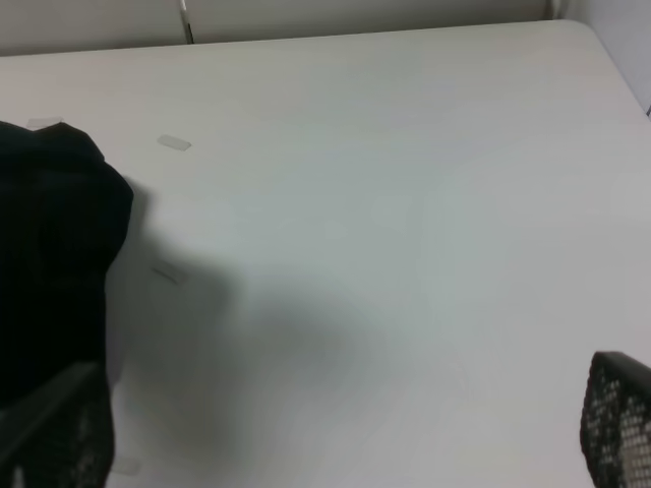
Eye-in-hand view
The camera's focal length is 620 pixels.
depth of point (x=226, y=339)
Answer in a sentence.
I'd estimate 17.1 inches.
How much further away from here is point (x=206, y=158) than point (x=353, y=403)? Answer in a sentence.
That's about 6.2 inches.
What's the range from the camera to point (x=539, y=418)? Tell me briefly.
Roughly 15.3 inches.
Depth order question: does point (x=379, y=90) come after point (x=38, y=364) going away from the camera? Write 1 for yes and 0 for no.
1
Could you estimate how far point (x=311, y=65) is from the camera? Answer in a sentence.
It's roughly 25.4 inches from the lens.
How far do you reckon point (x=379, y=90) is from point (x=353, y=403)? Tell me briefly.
Around 13.2 inches, point to point.
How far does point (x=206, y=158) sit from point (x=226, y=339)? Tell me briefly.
Straight line: 7.6 inches.
